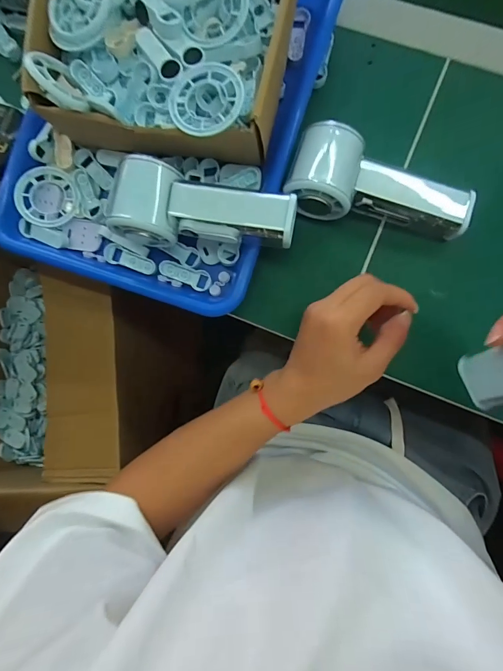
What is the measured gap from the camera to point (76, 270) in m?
0.33

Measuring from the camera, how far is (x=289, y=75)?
0.33 m

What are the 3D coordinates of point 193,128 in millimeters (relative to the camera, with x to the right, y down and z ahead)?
(-43, -155, 264)

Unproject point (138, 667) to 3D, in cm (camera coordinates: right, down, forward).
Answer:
(-5.0, 14.6, 15.5)

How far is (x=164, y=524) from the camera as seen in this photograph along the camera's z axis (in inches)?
11.03

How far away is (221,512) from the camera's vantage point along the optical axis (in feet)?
0.86

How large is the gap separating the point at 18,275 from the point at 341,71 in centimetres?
72.1

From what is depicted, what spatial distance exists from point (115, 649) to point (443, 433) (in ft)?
1.24

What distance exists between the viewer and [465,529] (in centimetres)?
36.4

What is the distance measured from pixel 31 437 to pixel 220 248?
637 millimetres

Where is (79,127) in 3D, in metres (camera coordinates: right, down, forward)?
(-0.146, -0.177, 0.298)

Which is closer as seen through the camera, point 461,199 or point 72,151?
point 461,199

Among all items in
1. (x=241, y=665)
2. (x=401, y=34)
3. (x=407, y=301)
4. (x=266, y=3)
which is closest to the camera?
(x=241, y=665)

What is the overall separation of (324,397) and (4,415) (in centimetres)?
72.0

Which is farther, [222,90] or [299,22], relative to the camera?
[299,22]

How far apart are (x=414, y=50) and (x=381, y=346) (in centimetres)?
28.6

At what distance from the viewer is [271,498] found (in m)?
0.28

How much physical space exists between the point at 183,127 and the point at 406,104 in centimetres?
21.2

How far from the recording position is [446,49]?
31.9cm

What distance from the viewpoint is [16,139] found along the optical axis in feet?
1.08

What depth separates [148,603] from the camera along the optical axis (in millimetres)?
186

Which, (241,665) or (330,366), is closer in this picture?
(241,665)

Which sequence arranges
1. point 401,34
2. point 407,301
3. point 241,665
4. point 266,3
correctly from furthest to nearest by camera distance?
point 401,34
point 266,3
point 407,301
point 241,665
